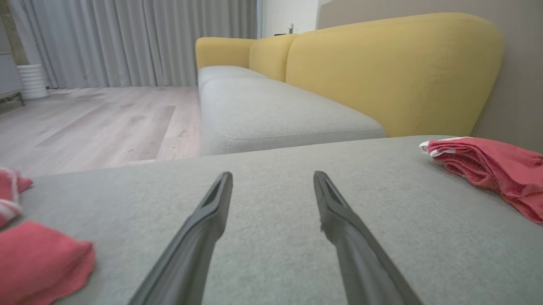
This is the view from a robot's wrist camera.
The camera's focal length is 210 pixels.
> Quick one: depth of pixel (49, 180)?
~257 millimeters
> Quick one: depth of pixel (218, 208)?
~76 millimeters
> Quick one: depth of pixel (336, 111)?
~714 millimeters
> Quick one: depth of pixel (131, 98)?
~2286 millimeters
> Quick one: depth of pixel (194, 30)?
~2919 millimeters
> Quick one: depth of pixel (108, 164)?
~1005 millimeters
